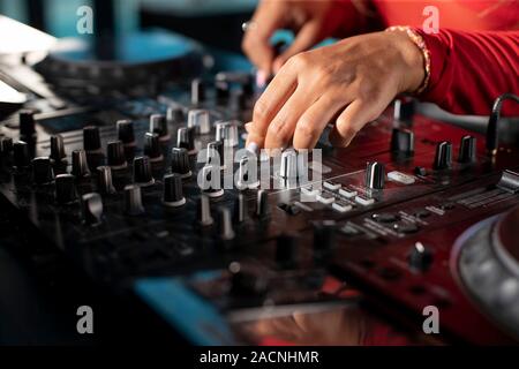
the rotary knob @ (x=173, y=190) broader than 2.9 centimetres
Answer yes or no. no
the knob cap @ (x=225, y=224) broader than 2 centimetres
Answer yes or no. no
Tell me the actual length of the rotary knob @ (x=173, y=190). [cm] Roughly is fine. close to 2 centimetres
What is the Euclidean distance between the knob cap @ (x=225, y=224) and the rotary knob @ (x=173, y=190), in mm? Somewhere around 63 millimetres.
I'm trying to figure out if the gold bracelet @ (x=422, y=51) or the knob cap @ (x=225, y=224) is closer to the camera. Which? It's the knob cap.
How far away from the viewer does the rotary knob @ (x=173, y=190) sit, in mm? 697 millimetres.
